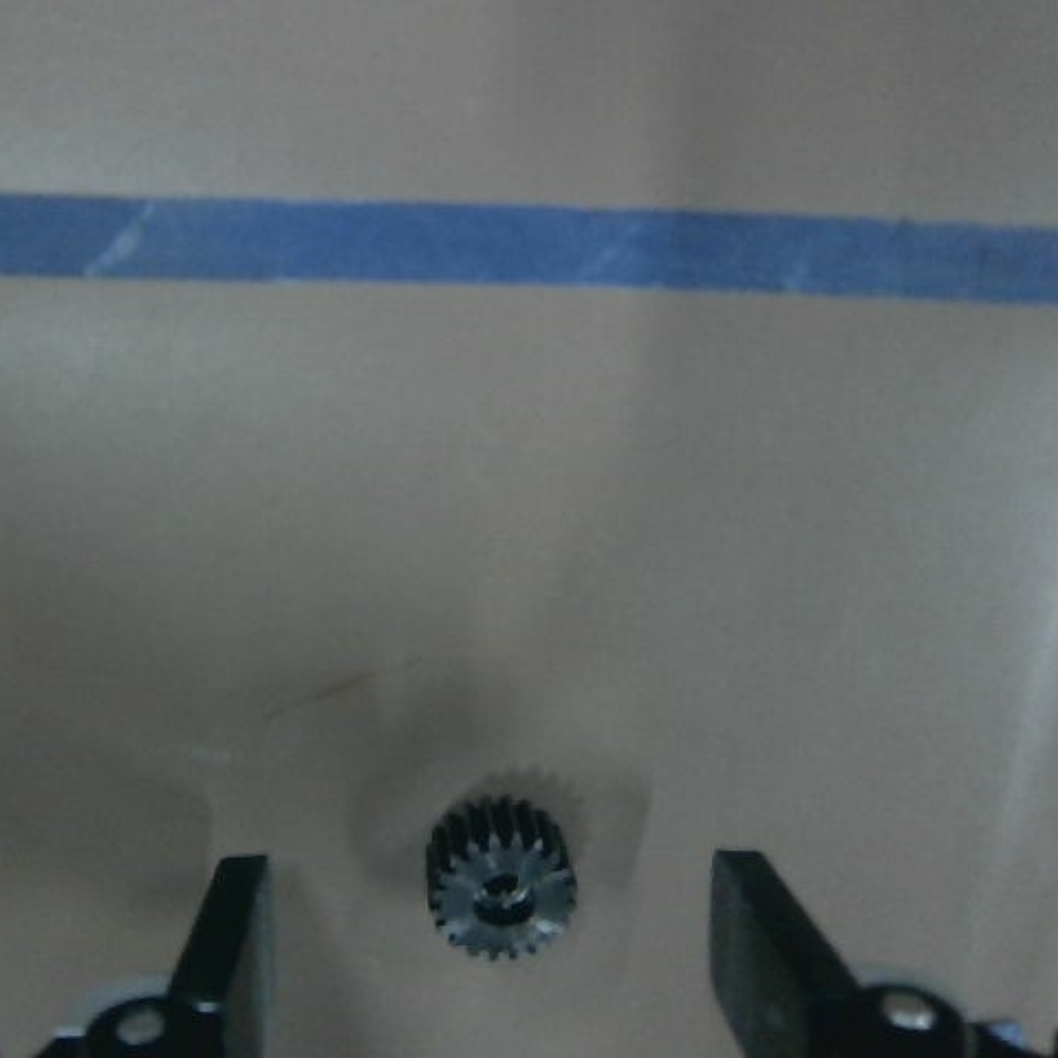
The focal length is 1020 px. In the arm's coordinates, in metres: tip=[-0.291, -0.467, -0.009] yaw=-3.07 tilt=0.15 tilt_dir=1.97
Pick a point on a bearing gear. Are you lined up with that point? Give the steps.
Bearing gear: pixel (499, 860)
Where the gripper would land: (488, 899)
Error right in the picture ~ 0.001 m
Error up in the picture ~ 0.013 m
Picture right, in the arm's axes = (cos(yaw), sin(yaw)) = (cos(-3.07), sin(-3.07)) = (-0.997, -0.072)
Picture up, in the arm's axes = (-sin(yaw), cos(yaw)) = (0.072, -0.997)
Move = error right * picture right + error up * picture up = 0.001 * (-0.997, -0.072) + 0.013 * (0.072, -0.997) = (0.000, -0.013) m
Target = tip + move = (-0.291, -0.467) + (0.000, -0.013) = (-0.291, -0.480) m
Distance to move = sqrt(0.000**2 + (-0.013)**2) = 0.013 m
Lined up (within 0.02 m)? 0.013 < 0.02, so yes
